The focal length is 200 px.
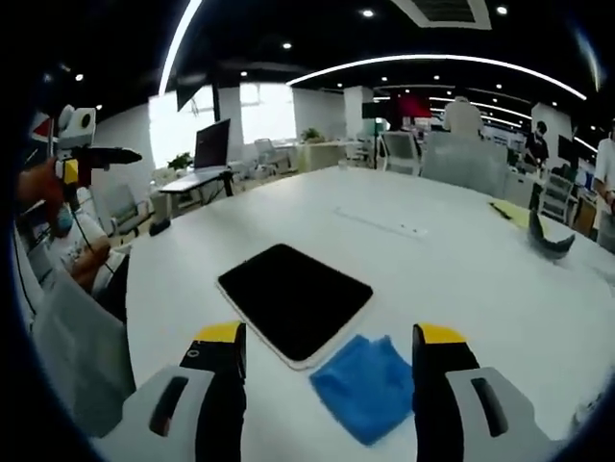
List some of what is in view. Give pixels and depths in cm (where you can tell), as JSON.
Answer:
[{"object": "blue cleaning cloth", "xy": [365, 387], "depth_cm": 15.1}, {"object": "white desk", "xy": [462, 279], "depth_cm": 28.4}, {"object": "mirror", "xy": [294, 298]}]

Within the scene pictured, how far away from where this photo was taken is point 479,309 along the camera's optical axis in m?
0.222

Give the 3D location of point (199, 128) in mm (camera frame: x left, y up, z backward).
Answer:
(2656, 2364, -3376)

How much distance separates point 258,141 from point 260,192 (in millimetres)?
3659

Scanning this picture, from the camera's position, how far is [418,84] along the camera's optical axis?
4.204 metres

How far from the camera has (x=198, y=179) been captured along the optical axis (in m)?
0.750

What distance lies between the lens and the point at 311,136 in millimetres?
4054

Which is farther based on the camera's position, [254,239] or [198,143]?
[198,143]

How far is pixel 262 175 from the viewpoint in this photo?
420.3 centimetres

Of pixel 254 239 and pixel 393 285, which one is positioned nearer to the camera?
pixel 393 285

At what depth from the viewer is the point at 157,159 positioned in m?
2.901

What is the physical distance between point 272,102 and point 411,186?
5.276 m

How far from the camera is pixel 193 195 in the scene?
10.503 ft

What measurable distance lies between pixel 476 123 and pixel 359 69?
424.6cm

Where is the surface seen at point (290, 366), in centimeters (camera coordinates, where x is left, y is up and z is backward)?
(3.4, -14.3, -19.1)

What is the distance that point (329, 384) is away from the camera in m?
0.161

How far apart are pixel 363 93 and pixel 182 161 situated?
214.08 inches

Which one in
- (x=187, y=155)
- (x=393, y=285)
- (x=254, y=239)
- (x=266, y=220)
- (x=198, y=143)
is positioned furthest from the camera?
(x=187, y=155)
